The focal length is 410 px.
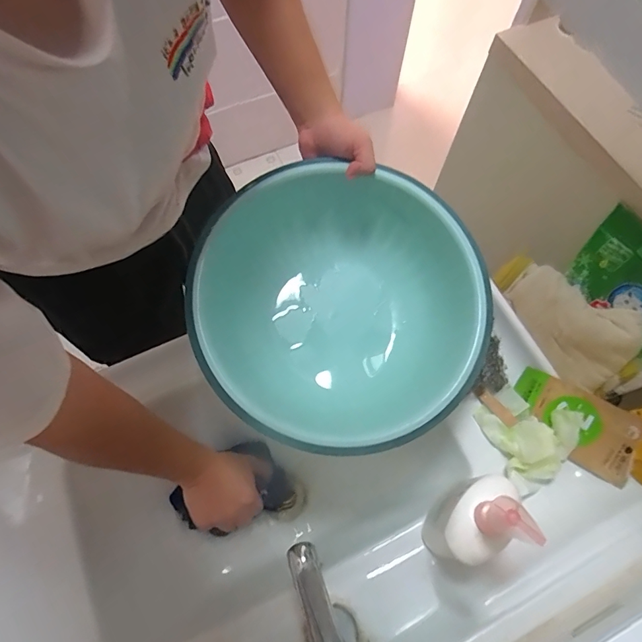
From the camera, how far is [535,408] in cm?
55.0

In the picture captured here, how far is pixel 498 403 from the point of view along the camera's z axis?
557 mm

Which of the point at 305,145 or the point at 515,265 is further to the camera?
the point at 515,265

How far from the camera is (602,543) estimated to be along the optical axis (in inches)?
19.31

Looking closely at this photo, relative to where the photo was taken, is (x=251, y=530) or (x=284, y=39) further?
(x=251, y=530)

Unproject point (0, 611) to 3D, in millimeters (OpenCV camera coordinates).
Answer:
(-369, 334, 474)

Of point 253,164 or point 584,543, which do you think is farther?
point 253,164

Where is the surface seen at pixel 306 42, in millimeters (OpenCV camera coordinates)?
(-16, -313, 463)

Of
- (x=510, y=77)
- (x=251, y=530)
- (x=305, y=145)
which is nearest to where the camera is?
(x=305, y=145)

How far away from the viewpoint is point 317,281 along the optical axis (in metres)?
0.59

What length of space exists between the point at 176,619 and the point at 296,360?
360 mm

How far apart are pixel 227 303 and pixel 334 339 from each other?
0.503 feet

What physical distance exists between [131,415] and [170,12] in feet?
1.21

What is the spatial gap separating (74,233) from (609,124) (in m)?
0.87

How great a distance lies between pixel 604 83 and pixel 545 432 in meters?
0.63

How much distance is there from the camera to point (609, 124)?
0.74 m

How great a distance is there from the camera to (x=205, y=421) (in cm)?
59.7

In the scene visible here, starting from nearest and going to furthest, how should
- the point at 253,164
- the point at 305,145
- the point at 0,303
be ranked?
the point at 0,303
the point at 305,145
the point at 253,164

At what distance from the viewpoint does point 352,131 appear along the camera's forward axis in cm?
48.5

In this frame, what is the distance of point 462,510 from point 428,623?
0.17 meters

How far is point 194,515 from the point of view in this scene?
56.1 cm

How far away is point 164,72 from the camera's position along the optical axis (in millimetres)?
314

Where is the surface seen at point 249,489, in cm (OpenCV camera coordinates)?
(-10.0, 23.7, 57.9)
